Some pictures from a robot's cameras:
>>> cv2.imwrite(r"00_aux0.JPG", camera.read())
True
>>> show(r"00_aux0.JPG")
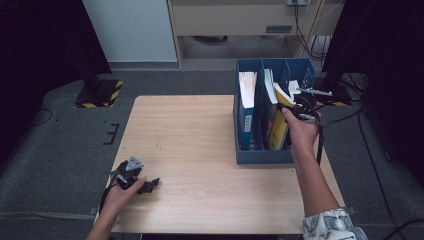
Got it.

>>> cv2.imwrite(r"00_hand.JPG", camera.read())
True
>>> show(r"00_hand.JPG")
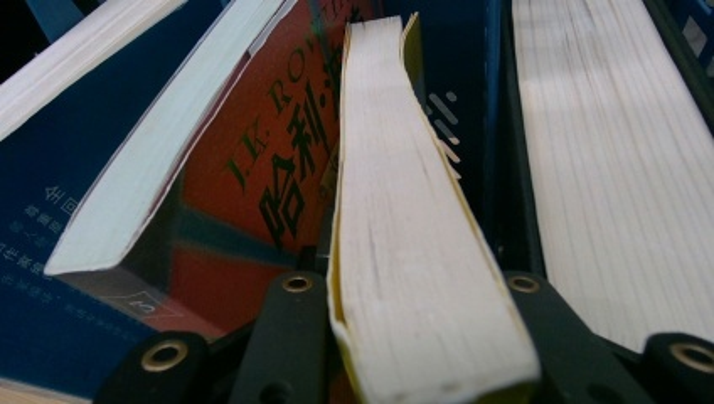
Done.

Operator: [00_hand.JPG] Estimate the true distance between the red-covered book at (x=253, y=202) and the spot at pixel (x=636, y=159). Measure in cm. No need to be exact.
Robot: I get 9 centimetres.
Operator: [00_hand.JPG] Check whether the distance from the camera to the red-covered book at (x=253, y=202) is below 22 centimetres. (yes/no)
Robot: yes
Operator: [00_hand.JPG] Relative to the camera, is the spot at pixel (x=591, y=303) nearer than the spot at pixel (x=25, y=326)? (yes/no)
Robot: yes
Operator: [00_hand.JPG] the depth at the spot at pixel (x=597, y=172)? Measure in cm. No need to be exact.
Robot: Looks like 8 centimetres.
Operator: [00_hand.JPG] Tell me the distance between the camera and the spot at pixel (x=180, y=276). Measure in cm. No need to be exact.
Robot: It's roughly 7 centimetres from the lens.
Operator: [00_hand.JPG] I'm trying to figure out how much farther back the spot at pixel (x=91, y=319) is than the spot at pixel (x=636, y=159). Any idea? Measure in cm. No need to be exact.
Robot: Estimated 4 centimetres.
